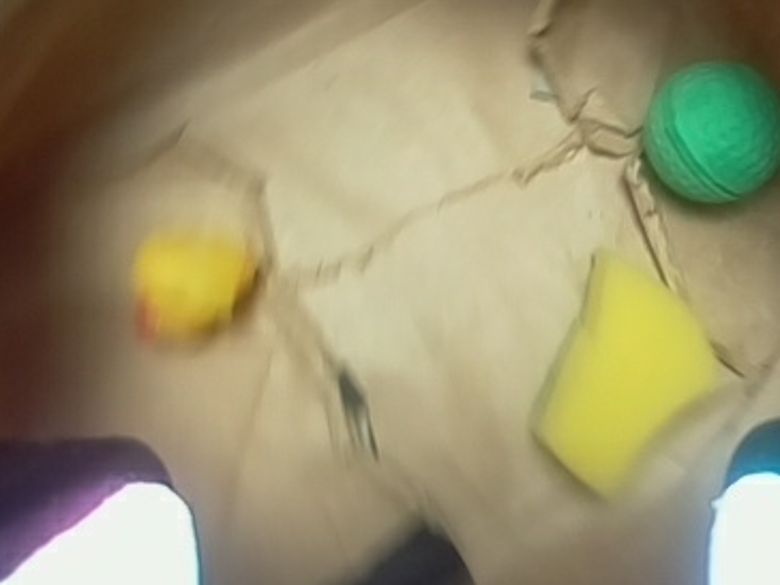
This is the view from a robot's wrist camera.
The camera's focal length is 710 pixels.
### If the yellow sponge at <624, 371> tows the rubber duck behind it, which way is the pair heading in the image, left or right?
right

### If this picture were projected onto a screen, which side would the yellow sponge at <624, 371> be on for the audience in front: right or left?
right

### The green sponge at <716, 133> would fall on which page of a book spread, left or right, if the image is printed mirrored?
left

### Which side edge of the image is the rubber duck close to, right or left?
left

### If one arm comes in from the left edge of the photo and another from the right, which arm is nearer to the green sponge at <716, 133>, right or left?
right

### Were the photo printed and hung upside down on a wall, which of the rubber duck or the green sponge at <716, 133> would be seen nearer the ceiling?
the rubber duck

